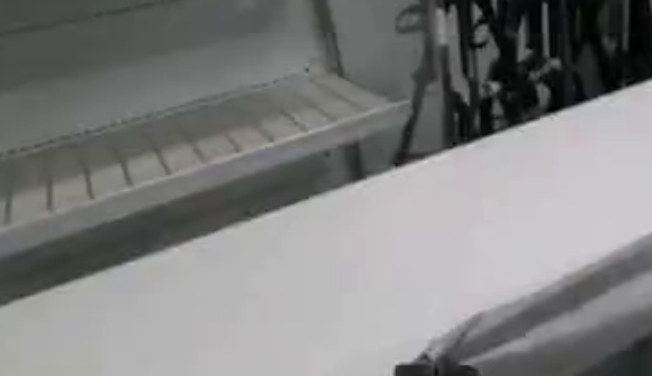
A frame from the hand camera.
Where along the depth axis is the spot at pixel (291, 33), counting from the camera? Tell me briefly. Maybe 1.33 m.
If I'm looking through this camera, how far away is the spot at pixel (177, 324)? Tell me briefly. It's 0.47 m away.
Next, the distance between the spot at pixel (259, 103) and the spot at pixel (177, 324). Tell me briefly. 0.81 m or so.
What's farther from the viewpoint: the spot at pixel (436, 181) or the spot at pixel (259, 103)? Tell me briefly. The spot at pixel (259, 103) is further.
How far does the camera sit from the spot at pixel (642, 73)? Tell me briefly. About 1.45 m.
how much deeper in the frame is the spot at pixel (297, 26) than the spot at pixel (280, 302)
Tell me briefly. Just about 0.86 m.
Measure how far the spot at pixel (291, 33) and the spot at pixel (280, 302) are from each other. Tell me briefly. Just about 0.96 m.
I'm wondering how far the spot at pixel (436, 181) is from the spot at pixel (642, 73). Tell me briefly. approx 1.12 m
